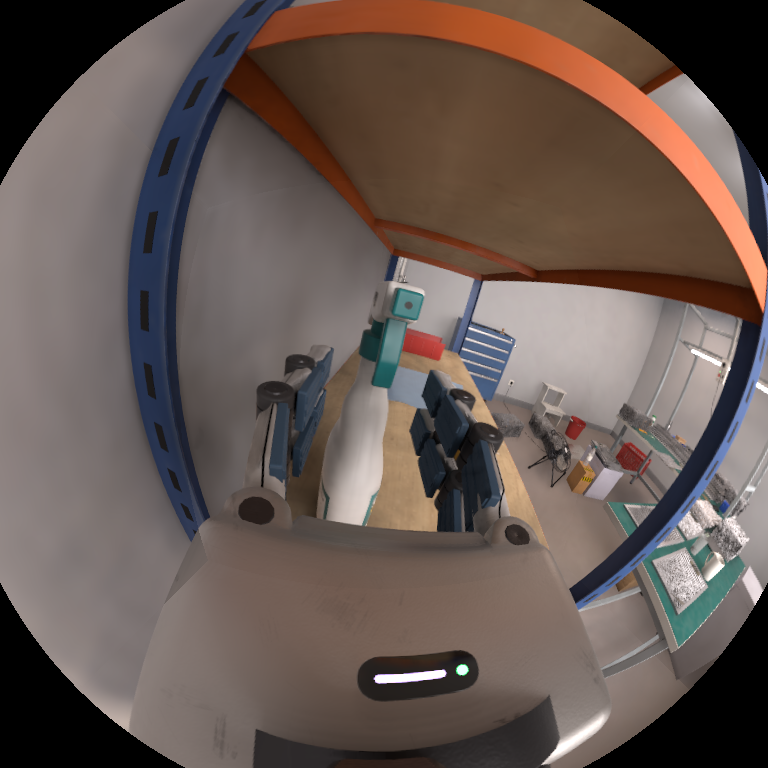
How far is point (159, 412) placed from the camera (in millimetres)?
107

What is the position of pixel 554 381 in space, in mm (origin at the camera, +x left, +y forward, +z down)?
(-2597, 3386, -38)

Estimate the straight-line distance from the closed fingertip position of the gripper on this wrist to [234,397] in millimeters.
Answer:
167

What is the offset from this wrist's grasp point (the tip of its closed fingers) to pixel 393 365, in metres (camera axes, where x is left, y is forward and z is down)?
(-0.012, 0.017, -0.025)

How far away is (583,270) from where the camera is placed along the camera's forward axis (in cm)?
36.0

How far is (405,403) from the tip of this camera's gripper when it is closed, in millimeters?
471

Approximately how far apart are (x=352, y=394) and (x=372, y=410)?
2.2cm

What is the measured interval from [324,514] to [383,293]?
20.6 cm

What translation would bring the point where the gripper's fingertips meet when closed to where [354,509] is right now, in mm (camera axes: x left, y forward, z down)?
(21, 64, 98)

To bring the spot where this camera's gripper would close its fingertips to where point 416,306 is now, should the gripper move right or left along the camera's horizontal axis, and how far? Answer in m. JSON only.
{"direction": "right", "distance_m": 0.024}

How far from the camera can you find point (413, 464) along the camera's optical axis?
0.42m

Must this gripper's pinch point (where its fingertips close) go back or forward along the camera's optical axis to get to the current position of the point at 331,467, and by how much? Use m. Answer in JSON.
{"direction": "forward", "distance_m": 0.065}

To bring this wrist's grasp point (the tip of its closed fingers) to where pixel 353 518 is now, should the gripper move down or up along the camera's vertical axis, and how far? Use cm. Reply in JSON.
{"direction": "down", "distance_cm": 11.1}

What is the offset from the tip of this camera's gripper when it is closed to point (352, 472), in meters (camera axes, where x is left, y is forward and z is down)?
(0.020, 0.056, 0.059)

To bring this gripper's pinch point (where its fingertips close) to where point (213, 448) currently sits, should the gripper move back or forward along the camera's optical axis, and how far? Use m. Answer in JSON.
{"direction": "forward", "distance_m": 0.060}

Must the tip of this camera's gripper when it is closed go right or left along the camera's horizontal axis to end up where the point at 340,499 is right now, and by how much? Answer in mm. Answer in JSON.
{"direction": "left", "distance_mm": 32}

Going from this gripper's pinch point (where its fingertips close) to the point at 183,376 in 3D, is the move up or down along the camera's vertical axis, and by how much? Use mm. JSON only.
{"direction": "up", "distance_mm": 19}

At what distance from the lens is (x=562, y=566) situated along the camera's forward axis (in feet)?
3.68

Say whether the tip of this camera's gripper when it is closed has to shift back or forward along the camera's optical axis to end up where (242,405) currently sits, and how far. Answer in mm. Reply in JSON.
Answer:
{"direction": "forward", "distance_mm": 104}

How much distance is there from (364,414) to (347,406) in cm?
1.7
